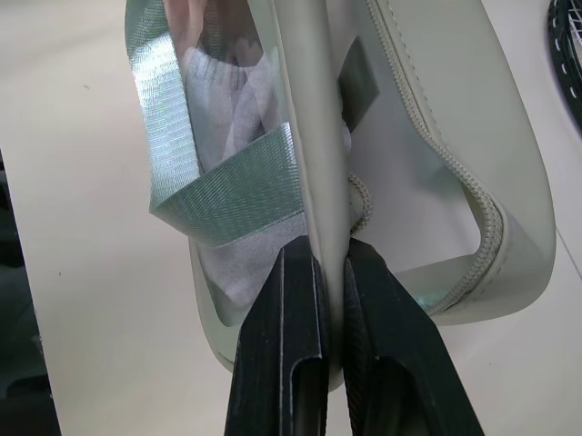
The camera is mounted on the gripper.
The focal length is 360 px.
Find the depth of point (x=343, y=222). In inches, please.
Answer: 3.0 inches
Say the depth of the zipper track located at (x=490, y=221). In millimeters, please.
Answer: 86 millimeters
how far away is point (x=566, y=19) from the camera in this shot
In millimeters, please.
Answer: 351 millimeters
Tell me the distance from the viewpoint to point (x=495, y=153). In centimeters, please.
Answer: 9.5 centimeters
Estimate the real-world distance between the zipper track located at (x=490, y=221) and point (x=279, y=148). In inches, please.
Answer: 2.1 inches
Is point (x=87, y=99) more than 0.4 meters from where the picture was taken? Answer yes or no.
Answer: No
